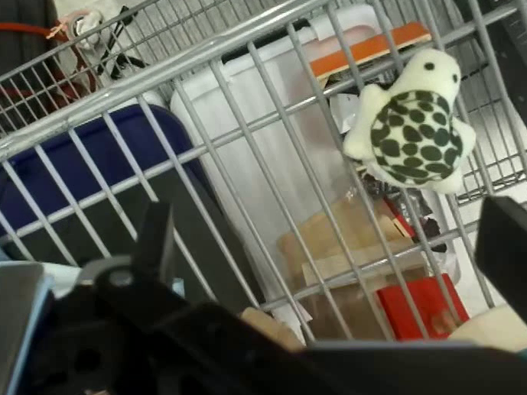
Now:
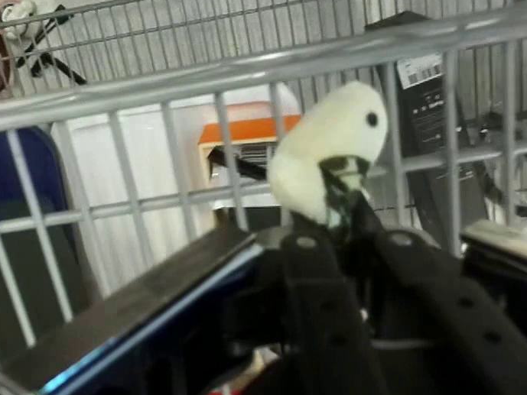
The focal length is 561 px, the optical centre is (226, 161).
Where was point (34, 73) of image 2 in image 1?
[115, 76]
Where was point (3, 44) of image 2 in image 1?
[81, 57]
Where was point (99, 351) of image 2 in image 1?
on the gripper
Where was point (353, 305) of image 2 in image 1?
on the gripper
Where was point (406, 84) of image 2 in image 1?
out of view
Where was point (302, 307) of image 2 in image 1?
on the gripper
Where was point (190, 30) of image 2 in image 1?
out of view
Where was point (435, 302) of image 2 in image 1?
on the gripper
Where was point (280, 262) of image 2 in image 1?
on the gripper
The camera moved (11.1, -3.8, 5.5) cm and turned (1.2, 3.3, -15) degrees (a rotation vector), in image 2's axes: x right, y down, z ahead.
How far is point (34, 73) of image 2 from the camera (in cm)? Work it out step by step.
Same point in image 1: (115, 76)
Lens distortion: small
With the camera's turn undone = (115, 76) rotated by (-1.2, -3.3, 15) degrees = (106, 57)
Disparity in x = 106 − 34 = 72 px
Pixels from centre = 106 − 226 = -120 px
Depth = (focal length × move right − pixels from centre × move ahead) ÷ disparity = (561 × 11.1 − (-120) × 5.5) ÷ 72 = (6227.1 − (-660)) ÷ 72 = 6887.1 ÷ 72 = 95.7 cm
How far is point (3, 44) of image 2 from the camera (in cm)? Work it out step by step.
Same point in image 1: (81, 57)
Lens distortion: small
With the camera's turn undone = (81, 57) rotated by (-1.2, -3.3, 15) degrees = (78, 29)
Disparity in x = 78 − 3 = 75 px
Pixels from centre = 78 − 226 = -148 px
Depth = (focal length × move right − pixels from centre × move ahead) ÷ disparity = (561 × 11.1 − (-148) × 5.5) ÷ 75 = (6227.1 − (-814)) ÷ 75 = 7041.1 ÷ 75 = 93.9 cm
